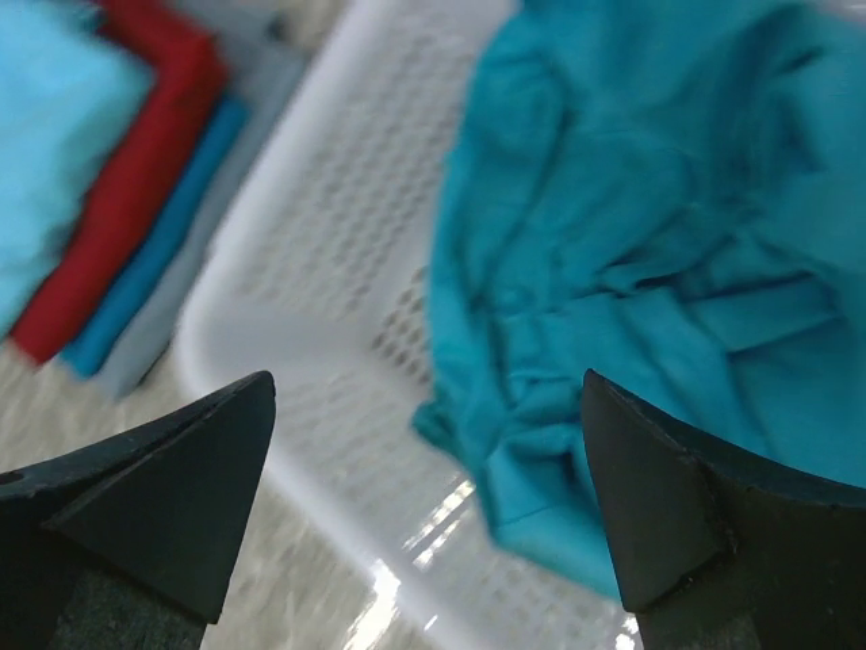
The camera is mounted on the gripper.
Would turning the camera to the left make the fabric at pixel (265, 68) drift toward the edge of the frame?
no

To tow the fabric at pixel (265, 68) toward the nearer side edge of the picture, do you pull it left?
yes

